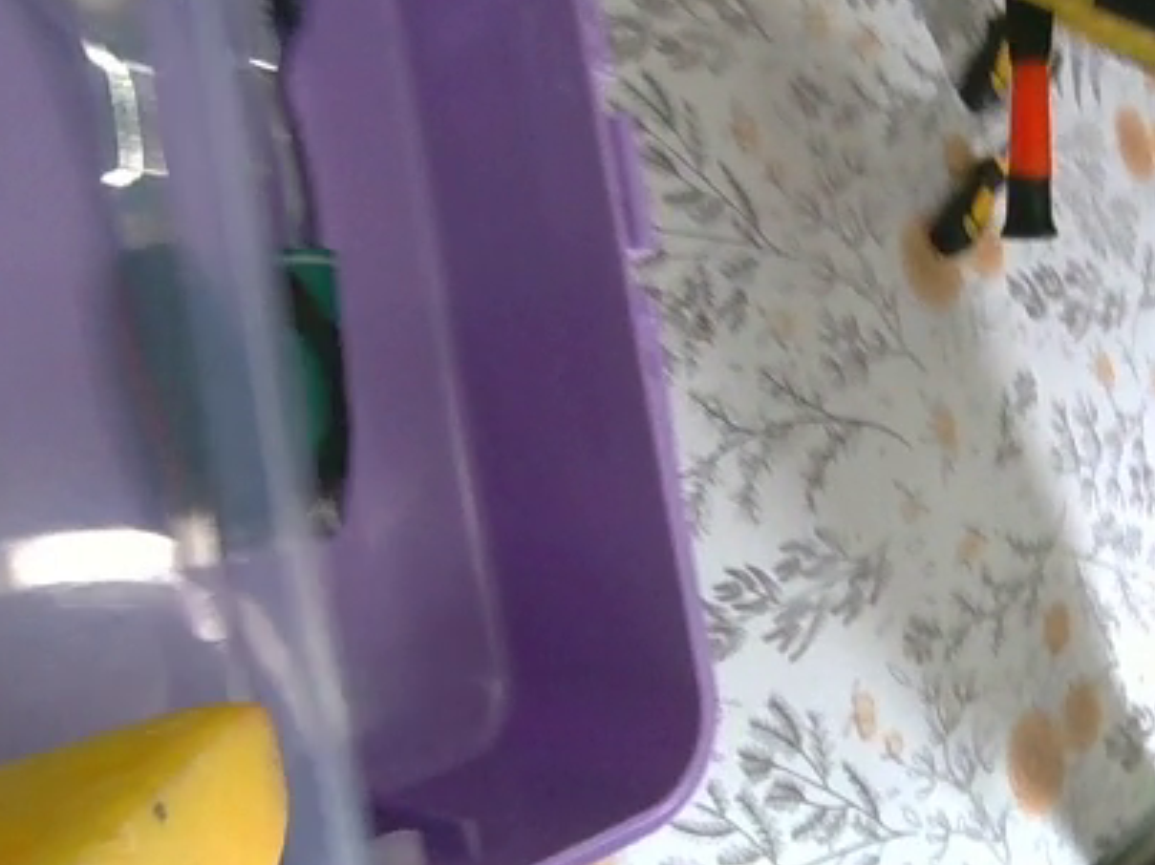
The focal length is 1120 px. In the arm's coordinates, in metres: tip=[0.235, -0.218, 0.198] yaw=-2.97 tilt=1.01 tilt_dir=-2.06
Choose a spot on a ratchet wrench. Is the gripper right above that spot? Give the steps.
Ratchet wrench: at (124, 199)
Spot straight below the gripper: (305, 722)
Gap right in the picture ≈ -0.010 m
Gap up in the picture ≈ 0.103 m
Picture right, in the arm's axes = (cos(yaw), sin(yaw)) = (cos(-2.97), sin(-2.97)) = (-0.985, -0.171)
Picture up, in the arm's axes = (-sin(yaw), cos(yaw)) = (0.171, -0.985)
Move = gap right × picture right + gap up × picture up = -0.010 × (-0.985, -0.171) + 0.103 × (0.171, -0.985) = (0.027, -0.100) m
New position = tip + move = (0.235, -0.218) + (0.027, -0.100) = (0.262, -0.318) m
Distance to move = √(0.027² + (-0.100)²) = 0.104 m
Lined up (within 0.02 m)? 0.104 ≥ 0.02, so no
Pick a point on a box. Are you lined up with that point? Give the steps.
Box: at (528, 227)
Spot straight below the gripper: (305, 722)
Gap right in the picture ≈ 0.068 m
Gap up in the picture ≈ 0.106 m
Picture right, in the arm's axes = (cos(yaw), sin(yaw)) = (cos(-2.97), sin(-2.97)) = (-0.985, -0.171)
Picture up, in the arm's axes = (-sin(yaw), cos(yaw)) = (0.171, -0.985)
Move = gap right × picture right + gap up × picture up = 0.068 × (-0.985, -0.171) + 0.106 × (0.171, -0.985) = (-0.049, -0.116) m
New position = tip + move = (0.235, -0.218) + (-0.049, -0.116) = (0.186, -0.334) m
Distance to move = √((-0.049)² + (-0.116)²) = 0.126 m
Lined up (within 0.02 m)? 0.126 ≥ 0.02, so no
